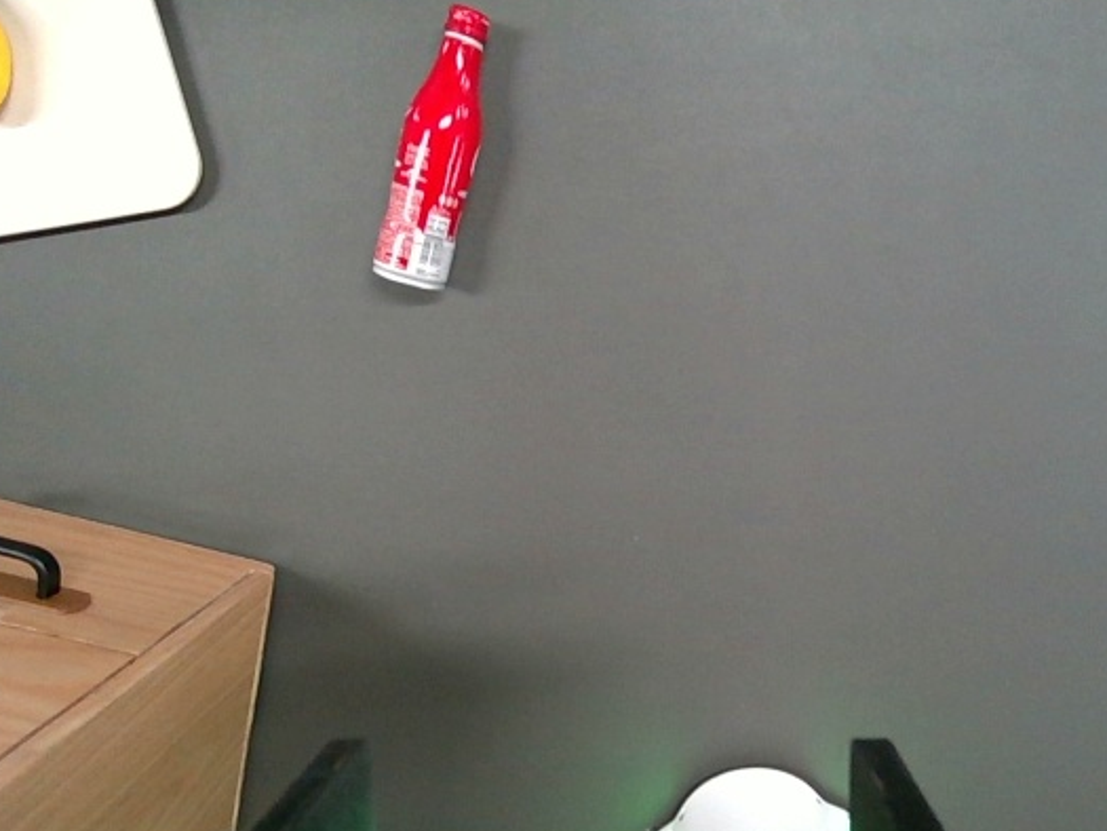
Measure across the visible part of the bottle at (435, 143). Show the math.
Actual size ~ 5.1 cm
Edges: (401, 135), (476, 154)
Apparent size = sqrt((476 - 401)**2 + (154 - 135)**2) = 77 px
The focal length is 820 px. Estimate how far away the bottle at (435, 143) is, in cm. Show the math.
Distance from the camera = focal length * actual size / apparent size = 820 * 5.1 / 77 = 54.3 cm
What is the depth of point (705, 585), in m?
0.684
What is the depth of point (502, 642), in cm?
69.1
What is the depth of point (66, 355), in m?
0.613
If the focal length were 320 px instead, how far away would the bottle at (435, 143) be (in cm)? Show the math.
Distance from the camera = focal length * actual size / apparent size = 320 * 5.1 / 77 = 21.2 cm
